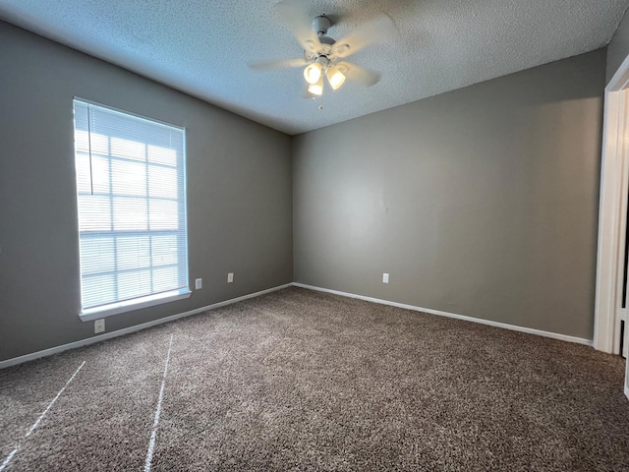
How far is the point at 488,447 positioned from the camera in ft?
4.17

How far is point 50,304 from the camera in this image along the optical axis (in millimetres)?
2137

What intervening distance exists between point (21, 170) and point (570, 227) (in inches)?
180

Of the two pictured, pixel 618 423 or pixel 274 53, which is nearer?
pixel 618 423

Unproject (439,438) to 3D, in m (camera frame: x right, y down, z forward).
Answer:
(0.64, 1.03, 1.33)

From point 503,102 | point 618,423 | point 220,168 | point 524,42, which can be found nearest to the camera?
point 618,423

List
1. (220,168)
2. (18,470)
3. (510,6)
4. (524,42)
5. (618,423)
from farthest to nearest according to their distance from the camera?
(220,168), (524,42), (510,6), (618,423), (18,470)

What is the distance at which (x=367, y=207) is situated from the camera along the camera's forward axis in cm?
364

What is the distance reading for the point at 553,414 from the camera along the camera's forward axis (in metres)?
1.50

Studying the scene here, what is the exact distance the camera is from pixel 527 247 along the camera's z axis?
8.38 ft

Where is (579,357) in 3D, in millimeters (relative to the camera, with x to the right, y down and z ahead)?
(2134, 978, 2098)

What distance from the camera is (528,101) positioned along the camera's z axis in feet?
8.21

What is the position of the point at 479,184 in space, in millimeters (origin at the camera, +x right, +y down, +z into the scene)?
(1774, -556, 2805)

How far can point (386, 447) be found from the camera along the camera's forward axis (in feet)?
4.18

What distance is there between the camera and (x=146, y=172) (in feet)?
8.94

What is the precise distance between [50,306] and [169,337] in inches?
37.1

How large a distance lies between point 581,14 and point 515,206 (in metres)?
1.48

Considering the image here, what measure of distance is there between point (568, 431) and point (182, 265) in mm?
3425

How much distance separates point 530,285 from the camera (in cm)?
255

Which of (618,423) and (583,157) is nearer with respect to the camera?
(618,423)

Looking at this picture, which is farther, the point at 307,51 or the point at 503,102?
the point at 503,102

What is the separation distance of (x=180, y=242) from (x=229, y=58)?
1979 millimetres

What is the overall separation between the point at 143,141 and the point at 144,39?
0.95 m
